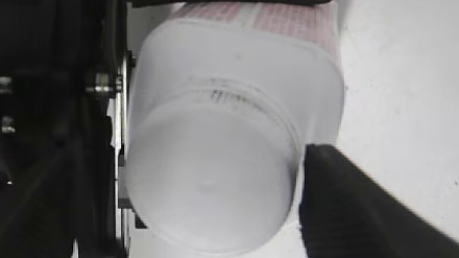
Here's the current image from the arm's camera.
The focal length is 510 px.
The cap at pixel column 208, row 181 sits 0.01m from the gripper's fingertips.
